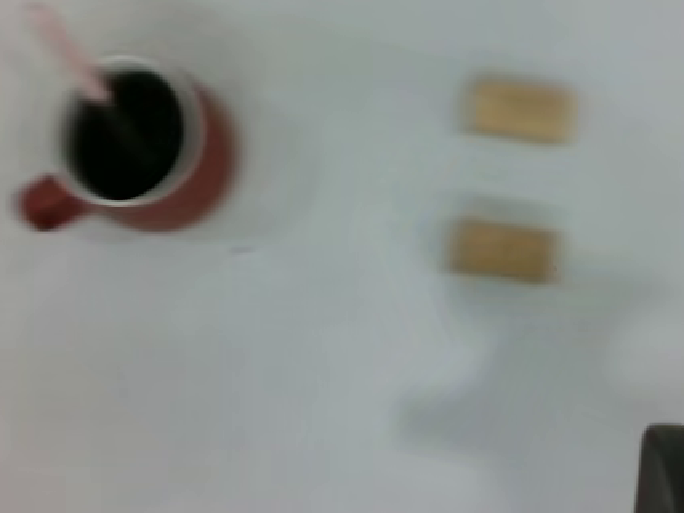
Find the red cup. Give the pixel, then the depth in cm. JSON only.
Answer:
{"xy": [188, 180], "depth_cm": 53.1}

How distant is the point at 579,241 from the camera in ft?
1.907

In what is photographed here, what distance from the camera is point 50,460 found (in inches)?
23.26

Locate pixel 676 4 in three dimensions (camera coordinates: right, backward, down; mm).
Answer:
(203, -586, -153)

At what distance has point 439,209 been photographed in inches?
23.13

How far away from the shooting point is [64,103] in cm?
52.9

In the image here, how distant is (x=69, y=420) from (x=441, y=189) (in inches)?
10.32

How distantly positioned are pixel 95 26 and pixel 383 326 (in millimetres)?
258

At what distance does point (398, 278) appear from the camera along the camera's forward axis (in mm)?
586

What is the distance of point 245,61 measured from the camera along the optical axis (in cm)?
60.1

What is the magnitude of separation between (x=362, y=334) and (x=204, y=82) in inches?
7.22

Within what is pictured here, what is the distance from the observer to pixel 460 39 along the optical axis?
0.593 metres

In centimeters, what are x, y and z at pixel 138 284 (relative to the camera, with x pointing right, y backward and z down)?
(-12.3, -59.6, 1.7)

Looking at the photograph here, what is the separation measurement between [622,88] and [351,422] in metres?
0.258

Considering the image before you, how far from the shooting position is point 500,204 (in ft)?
1.920
